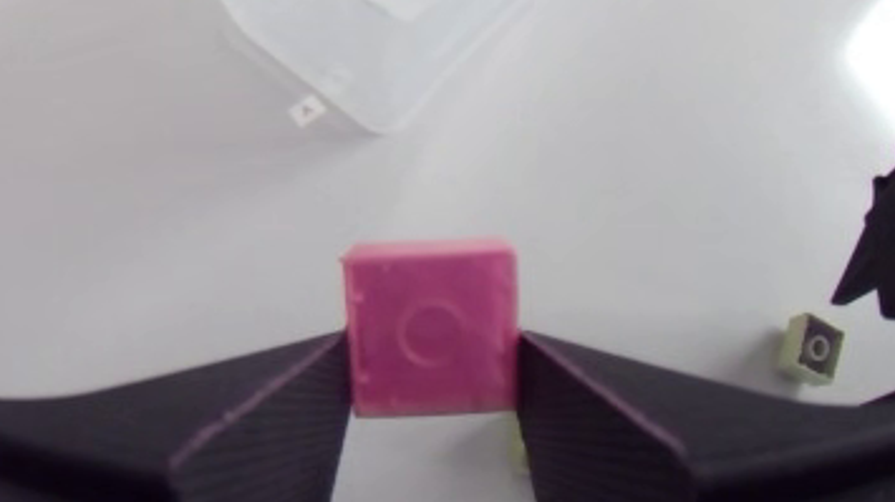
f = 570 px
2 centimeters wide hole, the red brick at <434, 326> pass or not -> No
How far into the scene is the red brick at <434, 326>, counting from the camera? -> 10.1 centimeters
